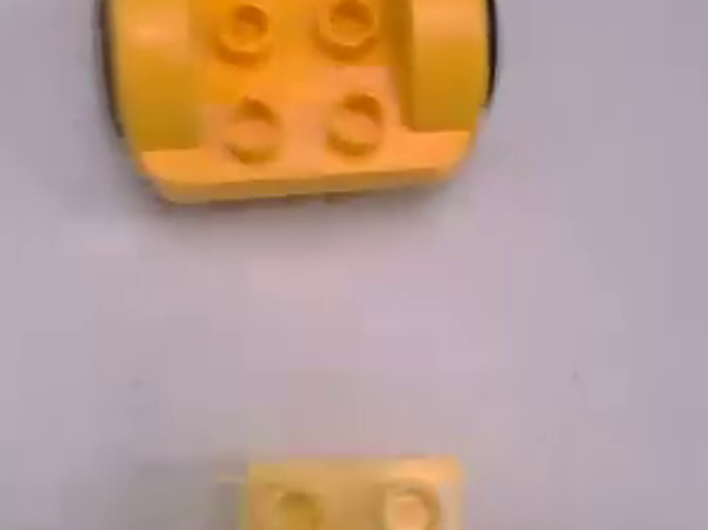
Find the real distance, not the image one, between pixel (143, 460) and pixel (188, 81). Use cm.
6.1 cm
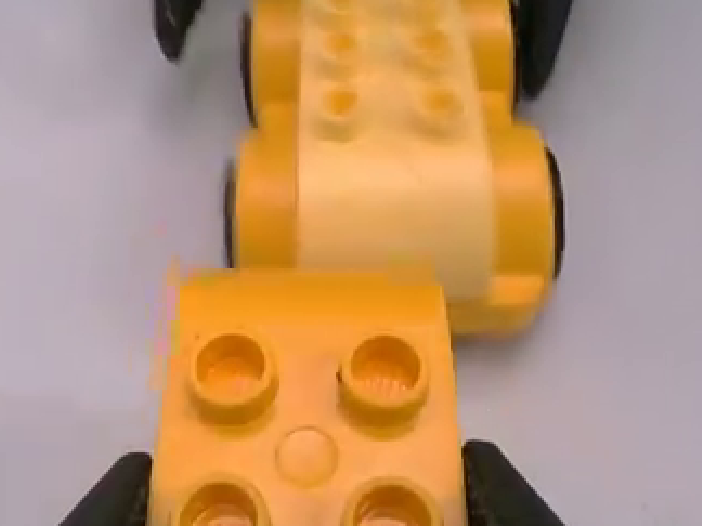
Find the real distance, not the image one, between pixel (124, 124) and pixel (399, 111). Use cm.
8.9 cm
